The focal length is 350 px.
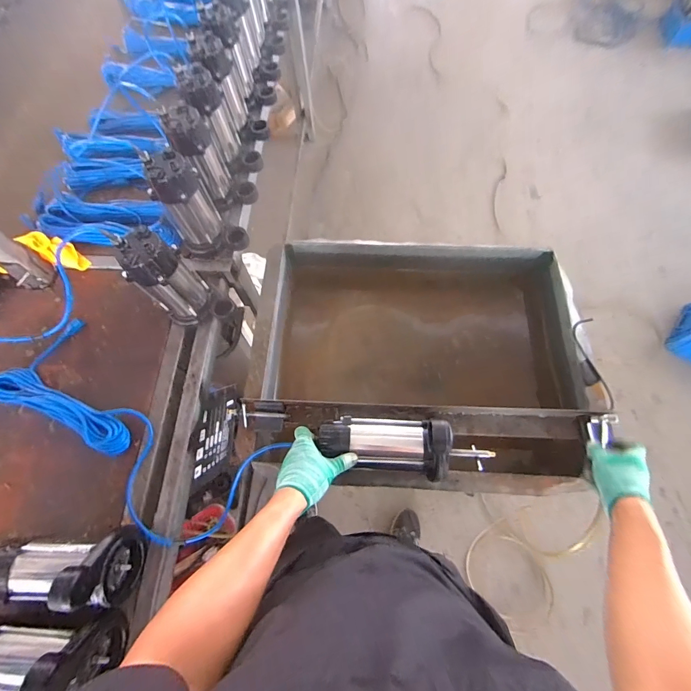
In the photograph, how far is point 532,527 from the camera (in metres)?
1.277

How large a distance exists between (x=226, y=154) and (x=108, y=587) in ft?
3.271

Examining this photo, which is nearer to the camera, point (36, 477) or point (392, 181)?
point (36, 477)

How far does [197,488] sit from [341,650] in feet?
3.709

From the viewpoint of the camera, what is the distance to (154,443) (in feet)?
2.390

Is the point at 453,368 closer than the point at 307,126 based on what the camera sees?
Yes

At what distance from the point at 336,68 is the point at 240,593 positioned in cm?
282.6

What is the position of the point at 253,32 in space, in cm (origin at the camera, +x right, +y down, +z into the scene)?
(-28.6, -97.9, 108.2)

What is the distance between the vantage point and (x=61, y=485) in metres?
0.722

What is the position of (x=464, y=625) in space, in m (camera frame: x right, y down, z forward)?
(0.116, 0.274, 0.339)

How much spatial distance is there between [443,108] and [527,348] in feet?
6.142

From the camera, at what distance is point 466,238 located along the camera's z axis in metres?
1.800

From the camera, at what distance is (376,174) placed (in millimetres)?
1940

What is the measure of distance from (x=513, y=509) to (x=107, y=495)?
1290 mm

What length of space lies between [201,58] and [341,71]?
6.032 ft

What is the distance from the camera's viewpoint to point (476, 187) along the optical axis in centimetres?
187.2

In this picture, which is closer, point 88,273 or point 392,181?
point 88,273

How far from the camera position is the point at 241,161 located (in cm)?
97.1

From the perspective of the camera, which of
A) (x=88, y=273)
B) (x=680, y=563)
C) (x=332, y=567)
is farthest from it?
(x=680, y=563)

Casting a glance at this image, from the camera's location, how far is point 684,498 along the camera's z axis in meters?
1.297

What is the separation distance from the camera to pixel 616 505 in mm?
507

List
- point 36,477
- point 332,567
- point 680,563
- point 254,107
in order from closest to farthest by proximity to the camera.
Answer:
point 332,567 < point 36,477 < point 254,107 < point 680,563

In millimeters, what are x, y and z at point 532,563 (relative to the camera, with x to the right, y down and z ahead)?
(666, 777, 1234)
